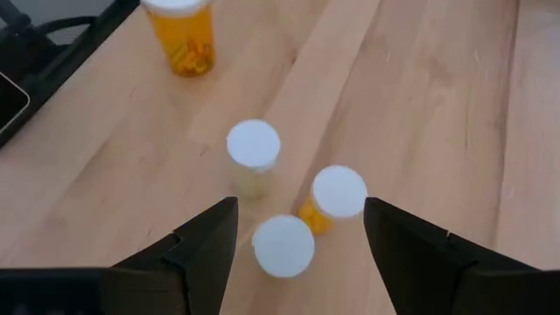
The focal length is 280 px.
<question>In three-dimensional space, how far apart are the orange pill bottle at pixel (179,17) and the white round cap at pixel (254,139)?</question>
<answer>About 0.096 meters</answer>
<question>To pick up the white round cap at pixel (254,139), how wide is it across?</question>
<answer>About 0.026 meters</answer>
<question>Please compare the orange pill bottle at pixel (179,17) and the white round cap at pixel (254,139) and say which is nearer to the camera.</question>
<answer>The white round cap</answer>
